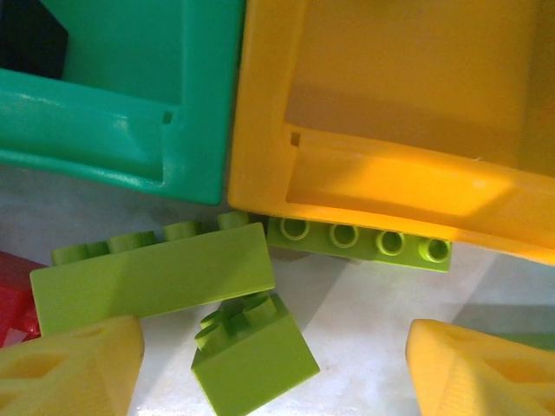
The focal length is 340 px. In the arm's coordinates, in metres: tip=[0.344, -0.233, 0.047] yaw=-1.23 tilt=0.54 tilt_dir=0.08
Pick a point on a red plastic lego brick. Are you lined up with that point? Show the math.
Red plastic lego brick: pixel (18, 314)
Going straight down, the gripper lands at: (272, 331)
Offset right in the image ≈ -0.068 m
Offset up in the image ≈ 0.005 m
Image right, in the arm's axes = (cos(yaw), sin(yaw)) = (cos(-1.23), sin(-1.23)) = (0.334, -0.942)
Image up, in the arm's axes = (-sin(yaw), cos(yaw)) = (0.942, 0.334)
Move = offset right × image right + offset up × image up = -0.068 × (0.334, -0.942) + 0.005 × (0.942, 0.334) = (-0.018, 0.066) m
Goal = tip + move = (0.344, -0.233) + (-0.018, 0.066) = (0.326, -0.167) m
Distance to move = √((-0.018)² + 0.066²) = 0.068 m
Lined up (within 0.02 m)? 0.068 ≥ 0.02, so no
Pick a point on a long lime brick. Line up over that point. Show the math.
Long lime brick: pixel (147, 279)
Going straight down, the gripper lands at: (272, 331)
Offset right in the image ≈ -0.035 m
Offset up in the image ≈ 0.015 m
Image right, in the arm's axes = (cos(yaw), sin(yaw)) = (cos(-1.23), sin(-1.23)) = (0.334, -0.942)
Image up, in the arm's axes = (-sin(yaw), cos(yaw)) = (0.942, 0.334)
Move = offset right × image right + offset up × image up = -0.035 × (0.334, -0.942) + 0.015 × (0.942, 0.334) = (0.002, 0.038) m
Goal = tip + move = (0.344, -0.233) + (0.002, 0.038) = (0.346, -0.195) m
Distance to move = √(0.002² + 0.038²) = 0.038 m
Lined up to begin with (within 0.02 m)? 0.038 ≥ 0.02, so no
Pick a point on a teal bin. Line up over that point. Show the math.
Teal bin: pixel (137, 114)
Going straight down, the gripper lands at: (272, 331)
Offset right in the image ≈ -0.035 m
Offset up in the image ≈ 0.056 m
Image right, in the arm's axes = (cos(yaw), sin(yaw)) = (cos(-1.23), sin(-1.23)) = (0.334, -0.942)
Image up, in the arm's axes = (-sin(yaw), cos(yaw)) = (0.942, 0.334)
Move = offset right × image right + offset up × image up = -0.035 × (0.334, -0.942) + 0.056 × (0.942, 0.334) = (0.041, 0.052) m
Goal = tip + move = (0.344, -0.233) + (0.041, 0.052) = (0.385, -0.181) m
Distance to move = √(0.041² + 0.052²) = 0.066 m
Lined up to begin with (within 0.02 m)? 0.066 ≥ 0.02, so no
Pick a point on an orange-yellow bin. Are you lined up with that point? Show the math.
Orange-yellow bin: pixel (401, 116)
Going straight down, the gripper lands at: (272, 331)
Offset right in the image ≈ 0.054 m
Offset up in the image ≈ 0.073 m
Image right, in the arm's axes = (cos(yaw), sin(yaw)) = (cos(-1.23), sin(-1.23)) = (0.334, -0.942)
Image up, in the arm's axes = (-sin(yaw), cos(yaw)) = (0.942, 0.334)
Move = offset right × image right + offset up × image up = 0.054 × (0.334, -0.942) + 0.073 × (0.942, 0.334) = (0.087, -0.026) m
Goal = tip + move = (0.344, -0.233) + (0.087, -0.026) = (0.431, -0.259) m
Distance to move = √(0.087² + (-0.026)²) = 0.091 m
Lined up (within 0.02 m)? 0.091 ≥ 0.02, so no
